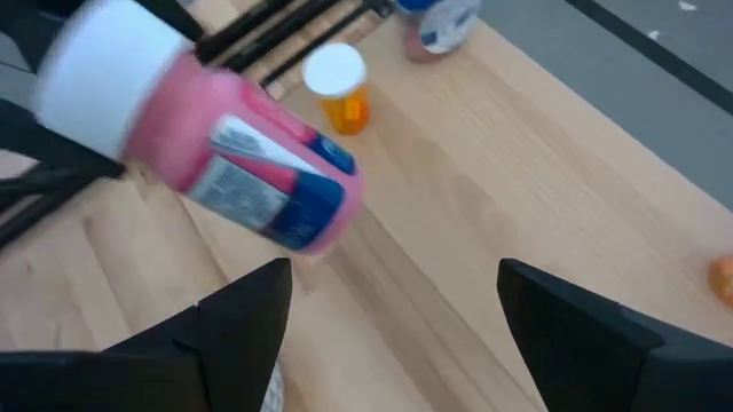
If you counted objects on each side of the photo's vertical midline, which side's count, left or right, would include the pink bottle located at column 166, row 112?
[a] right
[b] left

b

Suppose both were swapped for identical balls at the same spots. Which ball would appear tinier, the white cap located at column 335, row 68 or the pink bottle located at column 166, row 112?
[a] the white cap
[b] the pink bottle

a

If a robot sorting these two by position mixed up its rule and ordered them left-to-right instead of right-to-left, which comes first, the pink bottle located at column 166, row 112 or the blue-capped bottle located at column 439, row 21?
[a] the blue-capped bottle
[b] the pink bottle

b

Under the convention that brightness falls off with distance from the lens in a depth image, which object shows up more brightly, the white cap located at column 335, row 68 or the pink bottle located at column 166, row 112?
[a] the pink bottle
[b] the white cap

a

